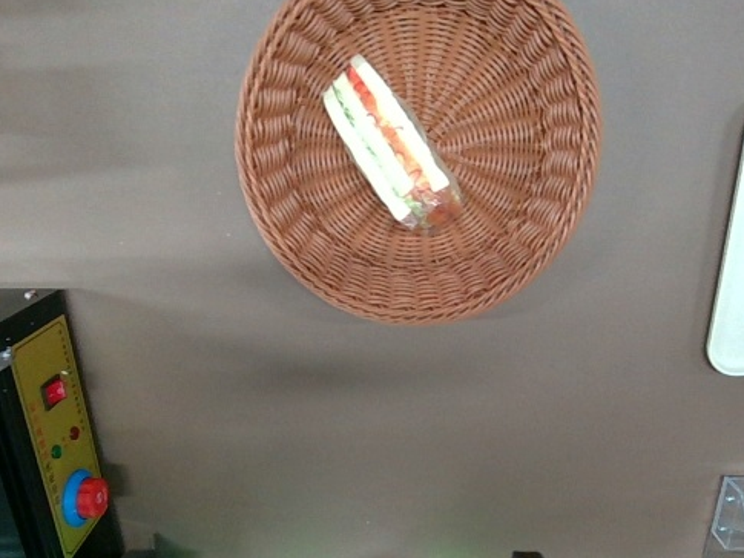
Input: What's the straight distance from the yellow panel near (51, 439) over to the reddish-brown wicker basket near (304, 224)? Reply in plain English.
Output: They're about 0.315 meters apart.
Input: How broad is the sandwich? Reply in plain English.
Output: It measures about 0.053 meters.
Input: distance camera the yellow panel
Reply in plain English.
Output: Its depth is about 0.562 meters.
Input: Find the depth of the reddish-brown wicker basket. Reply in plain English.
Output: About 0.535 meters from the camera.
